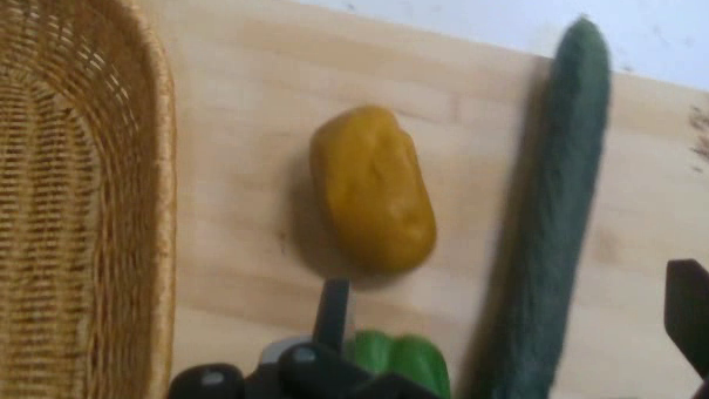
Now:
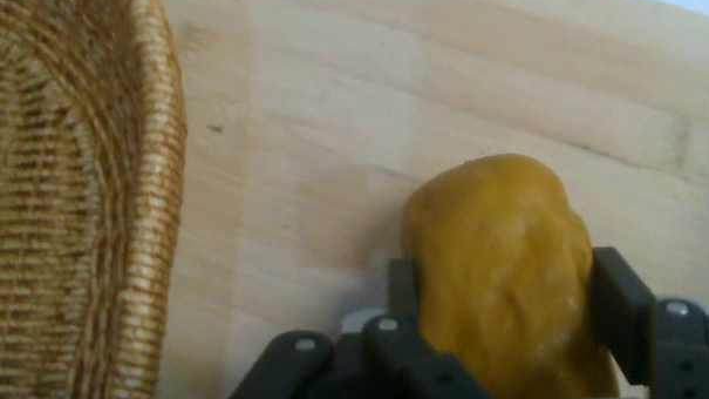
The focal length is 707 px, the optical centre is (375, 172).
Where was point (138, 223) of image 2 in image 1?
[160, 127]
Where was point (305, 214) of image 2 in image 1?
[235, 161]
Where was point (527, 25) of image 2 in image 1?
[360, 48]
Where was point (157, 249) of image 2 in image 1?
[171, 140]
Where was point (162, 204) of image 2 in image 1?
[170, 119]
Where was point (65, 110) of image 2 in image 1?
[69, 111]
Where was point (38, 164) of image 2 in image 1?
[55, 143]
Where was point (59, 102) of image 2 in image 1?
[65, 105]
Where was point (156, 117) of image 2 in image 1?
[161, 77]
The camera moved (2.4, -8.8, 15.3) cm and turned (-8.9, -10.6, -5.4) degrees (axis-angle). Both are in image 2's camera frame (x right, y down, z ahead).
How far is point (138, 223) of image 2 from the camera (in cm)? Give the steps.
In image 1: (160, 127)
Lens distortion: small
With the camera's turn undone = (160, 127) rotated by (8.9, 10.6, 5.4) degrees = (304, 5)
Disparity in y = 5 - 223 = -218 px
Pixels from centre = 5 - 172 = -167 px
Depth = (focal length × move down - pixels from centre × move ahead) / disparity = (707 × (-8.8) - (-167) × 15.3) / (-218) = (-6221.6 - (-2555.1)) / (-218) = -3666.5 / (-218) = 16.8 cm
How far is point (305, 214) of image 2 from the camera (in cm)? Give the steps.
In image 1: (235, 161)
Lens distortion: small
With the camera's turn undone = (235, 161) rotated by (8.9, 10.6, 5.4) degrees = (373, 44)
Disparity in y = 44 - 214 = -170 px
Pixels from centre = 44 - 172 = -128 px
Depth = (focal length × move down - pixels from centre × move ahead) / disparity = (707 × (-8.8) - (-128) × 15.3) / (-170) = (-6221.6 - (-1958.4)) / (-170) = -4263.2 / (-170) = 25.1 cm
